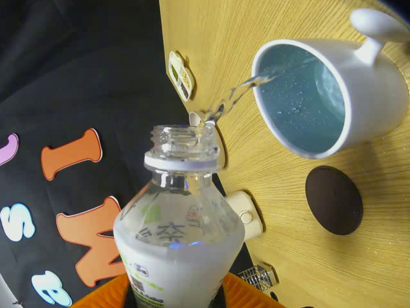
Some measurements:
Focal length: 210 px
Depth comparison between the black cloth wall seen at <48, 86> and the dark round coaster seen at <334, 200>: which is farther?
The black cloth wall.
What's the distance from my viewpoint to the small flat tag seen at <181, 75> in centimeters?
64 centimeters.
Which sits closer to the camera, the spot at <27, 238> or the spot at <119, 48>, in this frame?
The spot at <27, 238>.
Tell me how far it is between the black cloth wall seen at <48, 86> and the small flat tag seen at <181, 75>. Give it in centimeters.
82 centimeters.
